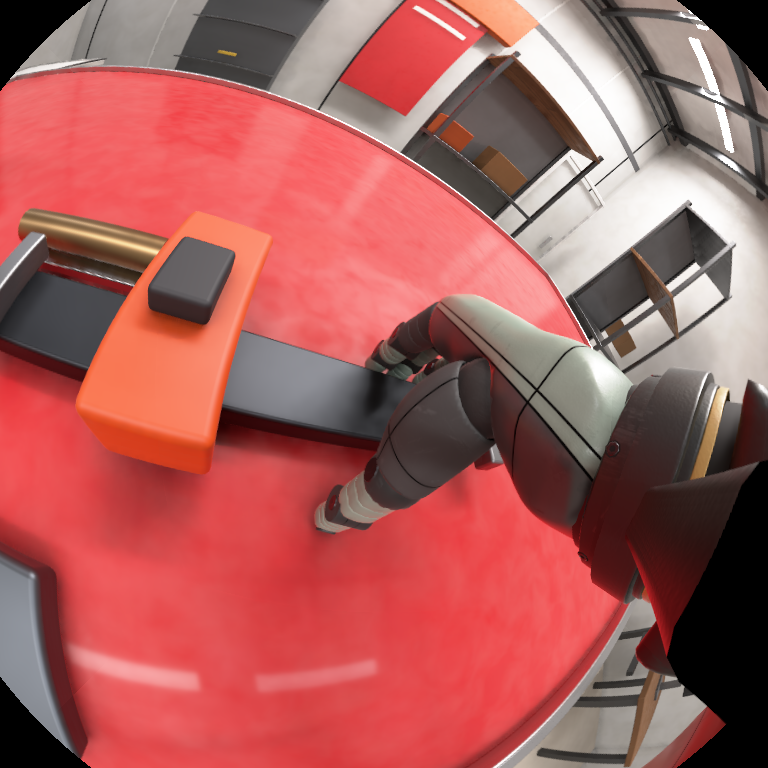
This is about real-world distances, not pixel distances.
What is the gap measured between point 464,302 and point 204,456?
126mm

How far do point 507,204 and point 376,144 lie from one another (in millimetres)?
1920

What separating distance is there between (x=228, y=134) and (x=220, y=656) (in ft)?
2.268

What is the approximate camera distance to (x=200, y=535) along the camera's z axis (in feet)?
0.401

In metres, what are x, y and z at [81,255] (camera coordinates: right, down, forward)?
(-0.229, -0.097, 0.118)

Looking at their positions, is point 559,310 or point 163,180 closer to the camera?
point 163,180

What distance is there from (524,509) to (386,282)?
0.322m

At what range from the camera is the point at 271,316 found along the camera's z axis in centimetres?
22.3

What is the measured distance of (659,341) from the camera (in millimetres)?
2020

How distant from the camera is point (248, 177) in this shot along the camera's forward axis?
0.304m

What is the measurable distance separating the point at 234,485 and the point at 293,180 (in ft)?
1.435

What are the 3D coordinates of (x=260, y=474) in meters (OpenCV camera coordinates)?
(-0.075, 0.055, 0.161)

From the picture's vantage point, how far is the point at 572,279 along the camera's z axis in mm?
3085

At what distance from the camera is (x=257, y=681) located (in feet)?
0.293

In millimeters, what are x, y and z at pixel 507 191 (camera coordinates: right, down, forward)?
(966, -1506, 1788)

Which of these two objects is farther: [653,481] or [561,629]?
[561,629]

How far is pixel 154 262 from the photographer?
0.102 m

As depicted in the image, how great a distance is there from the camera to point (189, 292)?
0.092 metres

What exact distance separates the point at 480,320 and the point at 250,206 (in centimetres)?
32.0

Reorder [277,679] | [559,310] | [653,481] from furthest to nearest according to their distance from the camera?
[559,310] → [277,679] → [653,481]

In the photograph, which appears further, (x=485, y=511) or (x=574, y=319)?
(x=574, y=319)

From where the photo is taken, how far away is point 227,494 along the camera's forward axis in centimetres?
14.3

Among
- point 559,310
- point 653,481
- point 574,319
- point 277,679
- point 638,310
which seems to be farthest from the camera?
point 638,310
